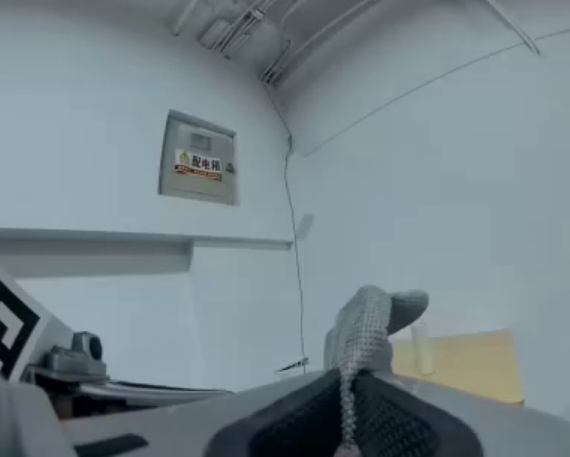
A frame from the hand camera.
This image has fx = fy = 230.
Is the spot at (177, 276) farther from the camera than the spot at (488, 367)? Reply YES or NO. YES
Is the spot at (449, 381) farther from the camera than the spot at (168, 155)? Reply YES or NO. NO
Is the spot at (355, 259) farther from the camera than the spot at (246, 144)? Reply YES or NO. NO
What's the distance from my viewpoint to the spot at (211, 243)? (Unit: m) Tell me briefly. The distance from the camera to the spot at (211, 243) is 1.26 metres.
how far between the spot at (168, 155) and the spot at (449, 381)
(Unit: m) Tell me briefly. The distance separating the spot at (168, 155) and the spot at (449, 381) is roughly 1.60 metres.
